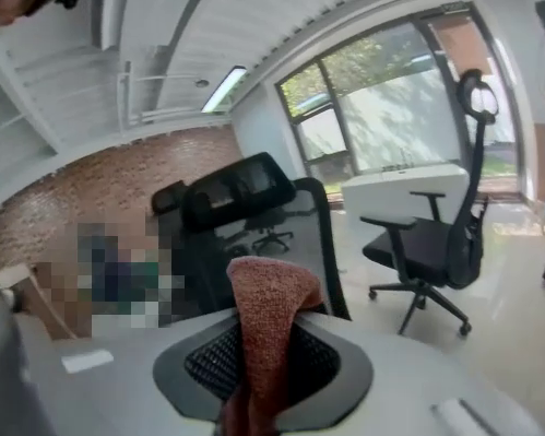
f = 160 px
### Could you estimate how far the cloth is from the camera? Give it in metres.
about 0.08 meters

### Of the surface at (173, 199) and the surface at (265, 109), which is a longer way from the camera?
the surface at (265, 109)

